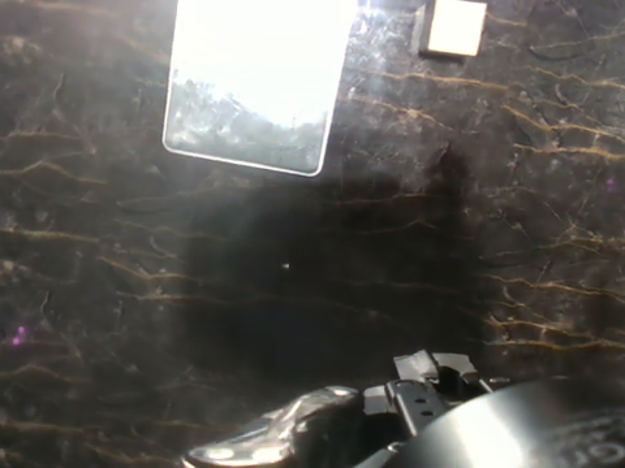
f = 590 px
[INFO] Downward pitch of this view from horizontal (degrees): 77°
